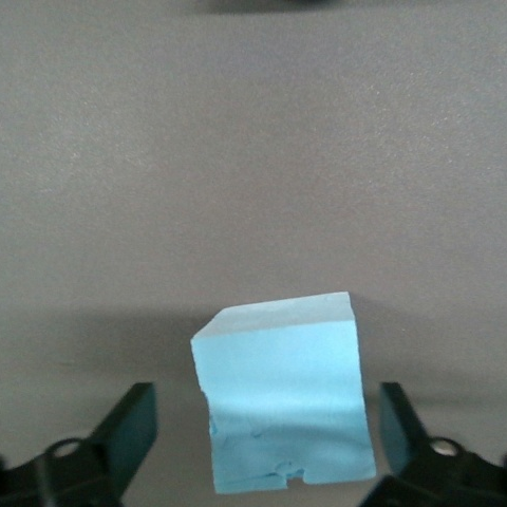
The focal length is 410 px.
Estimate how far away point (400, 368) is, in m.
0.206
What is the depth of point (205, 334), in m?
0.143
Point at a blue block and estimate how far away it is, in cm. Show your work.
Pixel: (277, 361)
Edges: (209, 405), (360, 384)
Apparent size = √((360 - 209)² + (405 - 384)²) = 152 px
Actual size ≈ 5.2 cm
Distance = focal length · actual size / apparent size = 410 · 5.2 / 152 = 14.0 cm
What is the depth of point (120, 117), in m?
0.206
